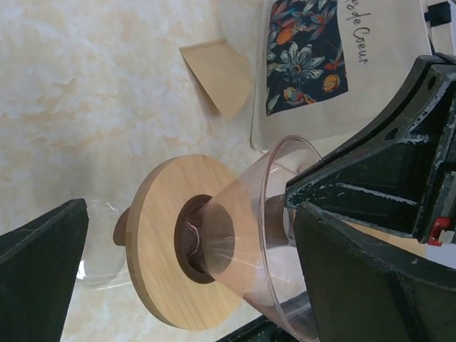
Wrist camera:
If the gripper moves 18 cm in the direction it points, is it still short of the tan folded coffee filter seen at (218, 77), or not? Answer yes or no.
yes

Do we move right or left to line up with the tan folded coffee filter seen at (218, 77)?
right

